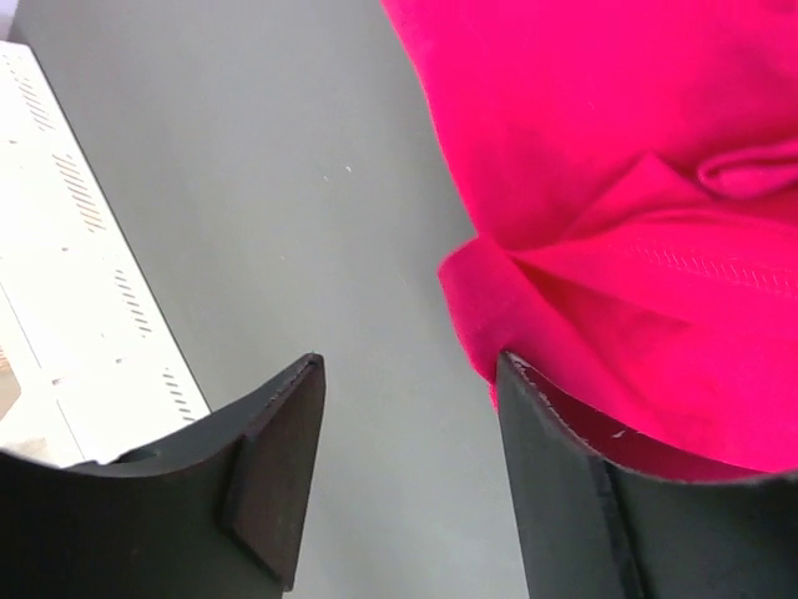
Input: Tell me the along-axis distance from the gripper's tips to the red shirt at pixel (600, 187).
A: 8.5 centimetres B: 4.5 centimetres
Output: B
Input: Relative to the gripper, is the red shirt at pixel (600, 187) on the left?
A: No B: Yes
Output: A
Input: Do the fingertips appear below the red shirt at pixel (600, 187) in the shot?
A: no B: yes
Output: B
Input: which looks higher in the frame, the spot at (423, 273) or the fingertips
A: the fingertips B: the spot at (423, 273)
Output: B
